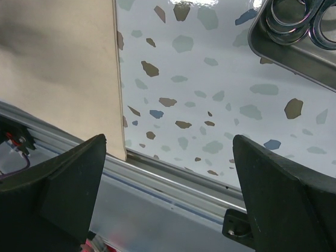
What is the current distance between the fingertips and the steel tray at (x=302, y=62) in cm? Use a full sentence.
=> From the end effector fingertips to the steel tray at (x=302, y=62) it is 9.7 cm.
